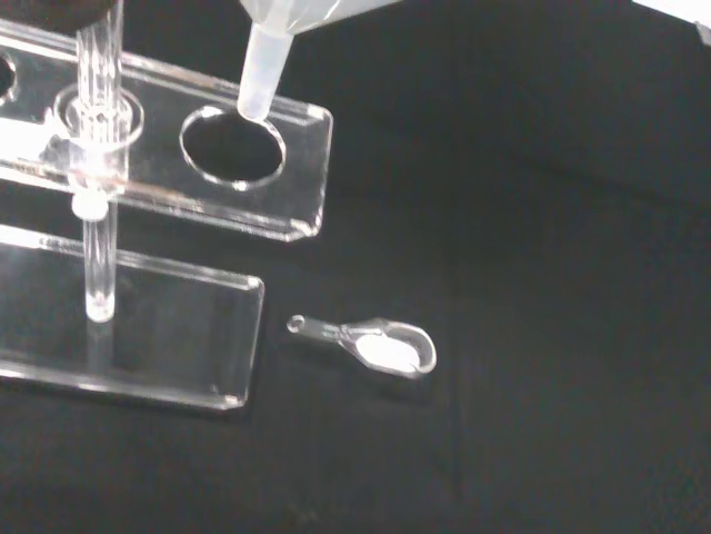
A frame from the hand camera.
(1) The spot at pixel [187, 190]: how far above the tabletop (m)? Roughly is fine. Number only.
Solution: 0.18
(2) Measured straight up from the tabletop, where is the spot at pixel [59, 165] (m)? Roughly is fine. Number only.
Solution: 0.18
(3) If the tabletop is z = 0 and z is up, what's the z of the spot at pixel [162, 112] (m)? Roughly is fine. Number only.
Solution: 0.18
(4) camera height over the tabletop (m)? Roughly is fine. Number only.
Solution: 0.41
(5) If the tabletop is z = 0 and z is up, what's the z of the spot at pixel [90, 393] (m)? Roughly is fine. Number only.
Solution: 0.00
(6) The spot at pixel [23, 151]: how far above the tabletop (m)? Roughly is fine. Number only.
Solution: 0.18
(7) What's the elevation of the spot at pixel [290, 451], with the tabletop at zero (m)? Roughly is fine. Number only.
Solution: 0.00
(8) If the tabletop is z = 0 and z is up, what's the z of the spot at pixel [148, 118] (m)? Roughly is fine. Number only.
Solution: 0.18
